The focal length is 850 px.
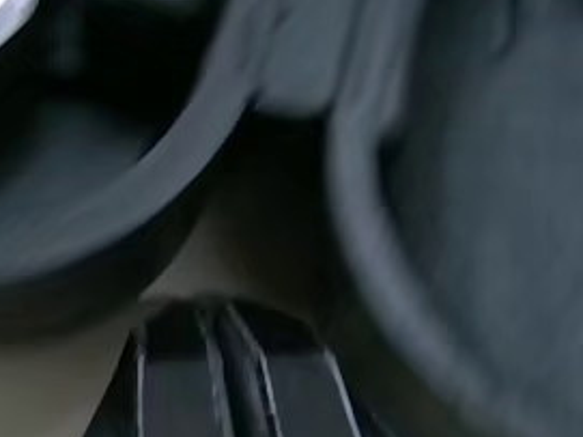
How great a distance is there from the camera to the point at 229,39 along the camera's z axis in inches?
3.46

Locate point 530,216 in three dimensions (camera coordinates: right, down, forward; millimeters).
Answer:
(27, 0, 103)

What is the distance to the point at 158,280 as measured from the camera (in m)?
0.107

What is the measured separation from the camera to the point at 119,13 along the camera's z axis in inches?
3.81

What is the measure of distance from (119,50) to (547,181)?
53 mm

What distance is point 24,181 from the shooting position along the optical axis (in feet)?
0.319

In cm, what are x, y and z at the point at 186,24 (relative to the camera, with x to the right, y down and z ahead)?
(-1.2, -2.1, 9.5)

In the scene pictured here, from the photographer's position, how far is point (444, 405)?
0.074m

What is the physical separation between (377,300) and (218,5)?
0.124 ft

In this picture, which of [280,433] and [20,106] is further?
[20,106]

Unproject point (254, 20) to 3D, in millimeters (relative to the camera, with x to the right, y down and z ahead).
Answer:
(-4, -20, 89)

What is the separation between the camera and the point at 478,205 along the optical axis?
0.102 meters

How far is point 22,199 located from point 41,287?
2.1cm

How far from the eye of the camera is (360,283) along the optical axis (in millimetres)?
79

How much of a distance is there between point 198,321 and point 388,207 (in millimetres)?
22

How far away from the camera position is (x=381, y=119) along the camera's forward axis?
85 millimetres

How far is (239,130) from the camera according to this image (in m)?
0.087

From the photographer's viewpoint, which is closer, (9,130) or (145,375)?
(145,375)

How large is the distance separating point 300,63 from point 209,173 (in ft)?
0.046
